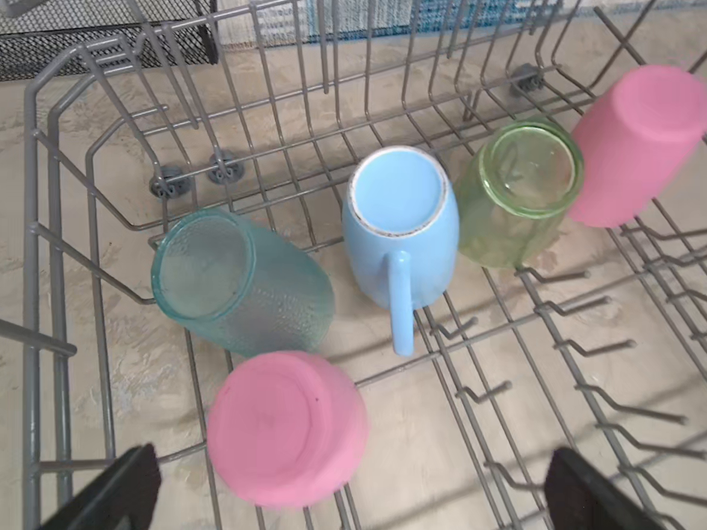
Q: Told to pick the object farther left in the photo, which should the robot choose: the light-blue mug or the pink cup near (643, 127)? Return JSON.
A: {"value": "the light-blue mug"}
Q: A sideways reach starts at the light-blue mug and ends at the dimpled translucent teal cup near (237, 285). Which image direction is that, left or right? Return JSON.
A: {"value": "left"}
Q: Someone behind the camera has a finger on the pink cup near (643, 127). Should I tell them to slide it right or left to reach the dimpled translucent teal cup near (237, 285)? Return JSON.
A: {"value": "left"}
Q: Compared with the dimpled translucent teal cup near (237, 285), does the pink cup near (643, 127) have more room between it and the photo's bottom edge? Return JSON.
A: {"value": "yes"}
